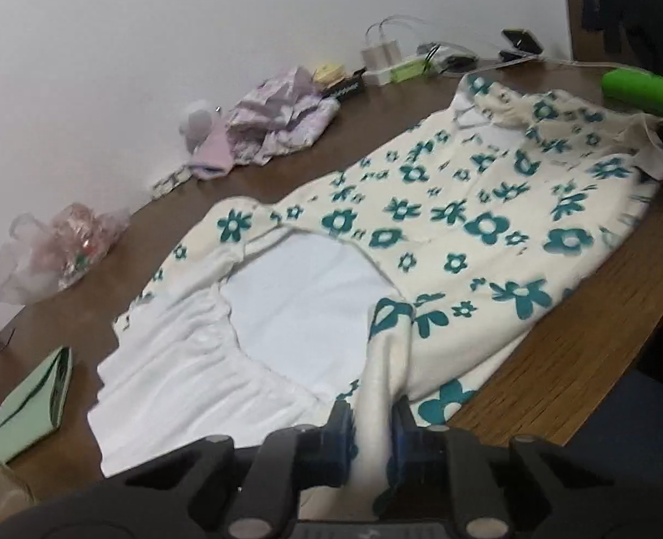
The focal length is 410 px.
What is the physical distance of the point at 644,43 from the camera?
1.979ft

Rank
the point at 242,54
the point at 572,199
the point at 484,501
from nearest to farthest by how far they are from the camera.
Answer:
the point at 484,501 < the point at 572,199 < the point at 242,54

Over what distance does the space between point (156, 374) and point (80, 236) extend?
1.542ft

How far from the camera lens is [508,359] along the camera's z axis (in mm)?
170

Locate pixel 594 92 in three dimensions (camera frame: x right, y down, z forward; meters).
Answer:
(0.333, -0.245, 0.405)

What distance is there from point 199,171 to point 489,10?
3.026ft

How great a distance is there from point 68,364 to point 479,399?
0.379m

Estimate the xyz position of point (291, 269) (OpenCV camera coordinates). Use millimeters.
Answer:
(-29, 0, 289)

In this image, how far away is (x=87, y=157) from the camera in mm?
684

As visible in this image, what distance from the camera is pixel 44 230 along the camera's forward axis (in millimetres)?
540

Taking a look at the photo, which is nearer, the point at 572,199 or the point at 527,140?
the point at 572,199

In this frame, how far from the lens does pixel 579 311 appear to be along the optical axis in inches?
6.83

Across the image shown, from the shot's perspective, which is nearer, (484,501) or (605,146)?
(484,501)

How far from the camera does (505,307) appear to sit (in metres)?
0.176

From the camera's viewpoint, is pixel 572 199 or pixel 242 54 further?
pixel 242 54

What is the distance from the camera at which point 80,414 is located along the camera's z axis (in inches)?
10.72

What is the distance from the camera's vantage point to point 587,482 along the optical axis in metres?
0.060

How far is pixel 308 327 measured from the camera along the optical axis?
0.236 m

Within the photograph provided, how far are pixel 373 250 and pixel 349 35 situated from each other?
77.1 cm

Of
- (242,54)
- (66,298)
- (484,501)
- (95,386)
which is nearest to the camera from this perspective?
(484,501)

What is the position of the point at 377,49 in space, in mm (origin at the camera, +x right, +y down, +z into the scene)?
(86, -475, 761)

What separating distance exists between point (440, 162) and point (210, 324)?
0.225m

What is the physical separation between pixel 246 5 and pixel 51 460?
2.786ft
